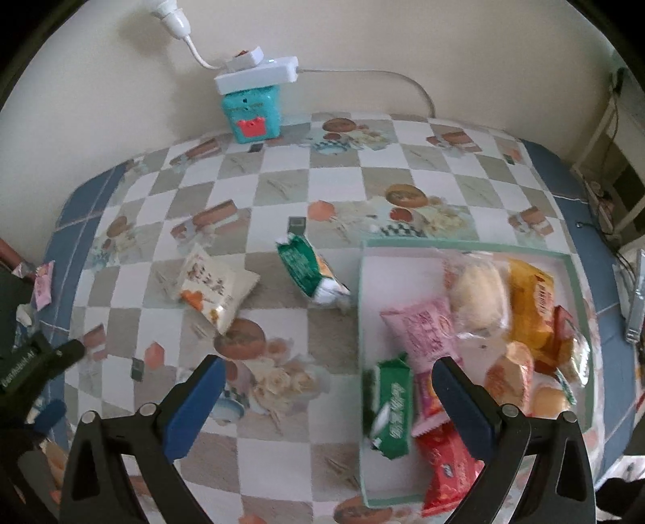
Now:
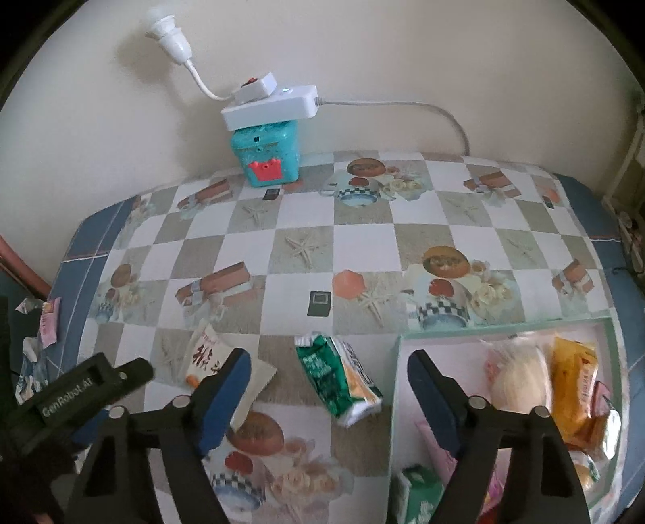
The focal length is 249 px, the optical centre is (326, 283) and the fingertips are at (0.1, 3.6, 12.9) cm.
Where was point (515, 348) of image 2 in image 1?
[469, 260]
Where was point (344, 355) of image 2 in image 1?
[315, 249]
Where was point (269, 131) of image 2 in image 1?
[255, 94]
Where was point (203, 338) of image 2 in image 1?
[196, 259]
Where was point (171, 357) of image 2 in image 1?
[166, 284]
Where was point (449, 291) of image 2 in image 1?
[408, 217]
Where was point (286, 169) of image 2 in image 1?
[269, 126]
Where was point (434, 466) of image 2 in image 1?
[401, 352]
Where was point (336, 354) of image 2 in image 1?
[308, 245]
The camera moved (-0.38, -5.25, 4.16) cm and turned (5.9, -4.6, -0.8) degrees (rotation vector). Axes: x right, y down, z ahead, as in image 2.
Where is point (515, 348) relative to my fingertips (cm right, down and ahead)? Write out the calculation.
In image 1: (469, 260)
Lens distortion: too large to triangulate
Depth by eye: about 15.6 cm
Right of the camera: about 15.6 cm
Down from the camera: about 5.4 cm
From the fingertips = (right, down, depth) - fingertips = (15.6, 5.4, 15.6) - (0.1, 3.6, 12.9) = (15.5, 1.8, 2.7) cm
If I closed now, would that point be between the fingertips? no
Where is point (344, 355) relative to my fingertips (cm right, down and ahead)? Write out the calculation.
In image 1: (315, 249)
Lens distortion: small
With the camera's turn undone = (315, 249) rotated by (-5.9, 4.6, 0.8) degrees = (335, 275)
Shift in y = 275 - 355 = -80 px
Pixels from centre = 275 - 283 = -8 px
Depth = (focal length * move down - pixels from centre * move ahead) / shift = (249 * (-5.25) - (-8) * 4.16) / (-80) = (-1307.25 - (-33.28)) / (-80) = -1273.97 / (-80) = 15.9 cm
Right of the camera: about 1.2 cm
Down from the camera: about 4.8 cm
From the fingertips = (right, down, depth) - fingertips = (1.2, 4.8, 15.9) - (0.1, 3.6, 12.9) = (1.1, 1.2, 3.0) cm
If I closed now, would that point be between the fingertips? no
